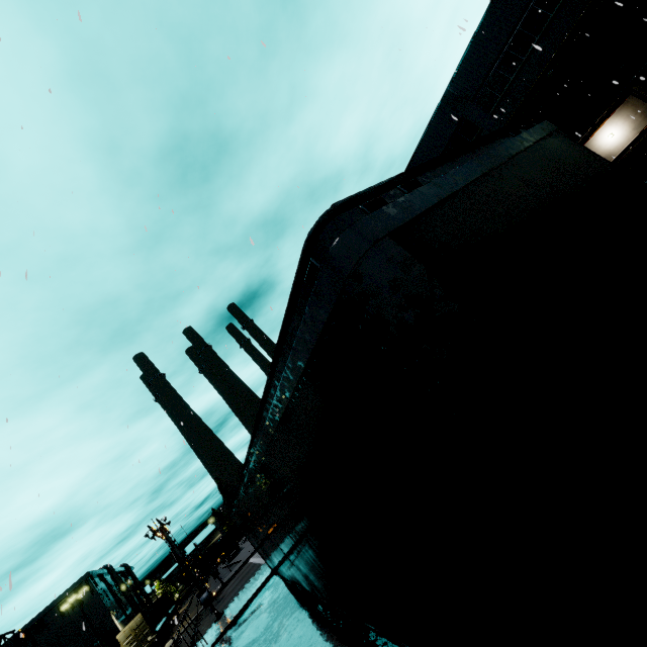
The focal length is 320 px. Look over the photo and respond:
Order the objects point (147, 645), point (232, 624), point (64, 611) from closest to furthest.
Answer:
point (232, 624)
point (147, 645)
point (64, 611)

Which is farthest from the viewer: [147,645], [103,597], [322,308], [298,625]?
[103,597]

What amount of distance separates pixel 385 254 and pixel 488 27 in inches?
1245

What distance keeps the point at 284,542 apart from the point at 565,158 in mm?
6989

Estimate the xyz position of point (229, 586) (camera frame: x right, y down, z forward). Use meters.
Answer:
(-8.74, 24.63, 30.25)

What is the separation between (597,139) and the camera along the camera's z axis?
2164cm

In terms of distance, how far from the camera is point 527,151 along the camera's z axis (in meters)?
2.09

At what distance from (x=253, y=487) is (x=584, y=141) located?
2764 cm

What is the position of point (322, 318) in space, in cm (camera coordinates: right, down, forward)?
(0, -2, 145)

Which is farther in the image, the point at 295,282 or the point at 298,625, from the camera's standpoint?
the point at 298,625

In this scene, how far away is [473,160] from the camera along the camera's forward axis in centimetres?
177

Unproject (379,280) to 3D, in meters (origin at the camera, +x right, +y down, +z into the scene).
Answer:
(0.20, -0.15, 1.15)

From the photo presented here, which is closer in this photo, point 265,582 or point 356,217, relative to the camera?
point 356,217

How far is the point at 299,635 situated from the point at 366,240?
12870 mm

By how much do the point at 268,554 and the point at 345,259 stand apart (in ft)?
38.3

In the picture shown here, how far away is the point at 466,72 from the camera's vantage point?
2459 cm

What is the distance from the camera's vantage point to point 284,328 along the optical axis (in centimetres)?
178

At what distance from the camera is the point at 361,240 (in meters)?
1.17

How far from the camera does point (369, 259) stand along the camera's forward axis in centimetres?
117

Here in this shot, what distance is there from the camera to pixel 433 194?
1.45m

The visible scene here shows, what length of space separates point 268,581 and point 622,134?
114ft

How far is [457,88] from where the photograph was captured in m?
25.5

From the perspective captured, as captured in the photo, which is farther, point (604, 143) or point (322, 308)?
point (604, 143)
